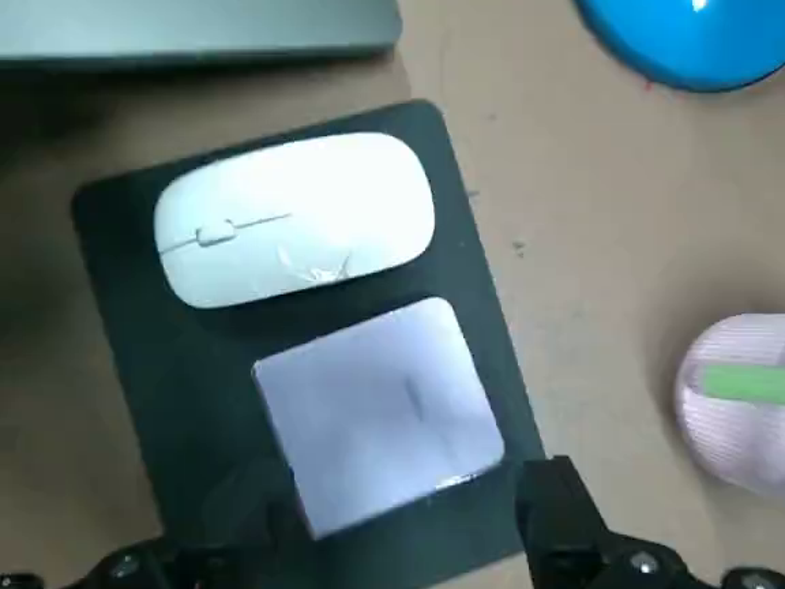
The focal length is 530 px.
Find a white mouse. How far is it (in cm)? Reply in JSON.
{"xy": [304, 214], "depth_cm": 20.4}
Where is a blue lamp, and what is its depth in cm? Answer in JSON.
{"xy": [695, 30], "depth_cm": 24.6}
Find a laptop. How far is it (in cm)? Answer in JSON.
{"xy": [74, 19], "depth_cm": 16.4}
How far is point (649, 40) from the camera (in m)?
0.24
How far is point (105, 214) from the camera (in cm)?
22.0
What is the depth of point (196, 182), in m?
0.20
